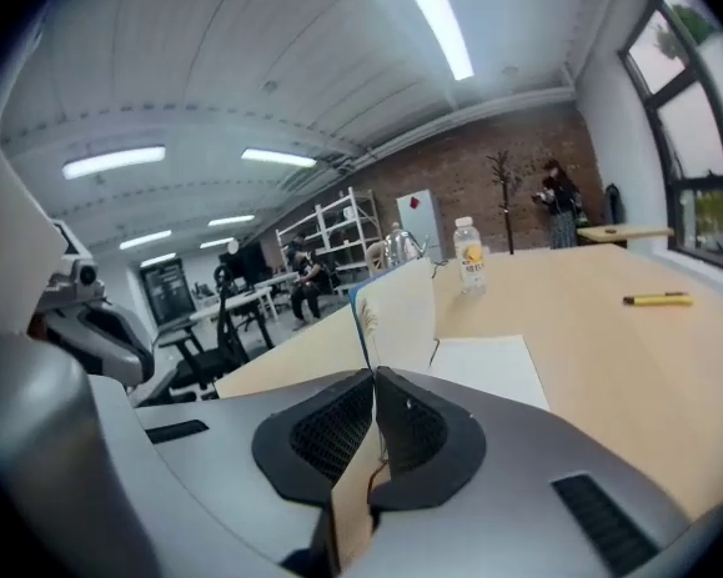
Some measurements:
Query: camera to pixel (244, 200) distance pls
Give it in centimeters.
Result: 399.4
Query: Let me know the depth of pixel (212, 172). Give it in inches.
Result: 99.2
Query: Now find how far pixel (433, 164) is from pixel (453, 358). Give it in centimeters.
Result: 346.4
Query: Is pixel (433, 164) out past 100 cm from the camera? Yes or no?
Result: Yes
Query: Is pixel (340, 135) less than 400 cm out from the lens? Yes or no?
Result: Yes
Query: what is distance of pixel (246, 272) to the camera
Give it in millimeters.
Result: 3687
